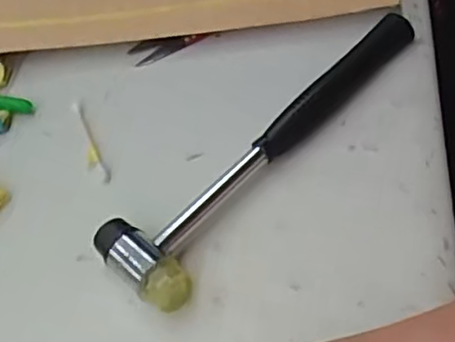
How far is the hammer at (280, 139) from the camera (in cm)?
39.0
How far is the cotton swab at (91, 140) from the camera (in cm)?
41.4
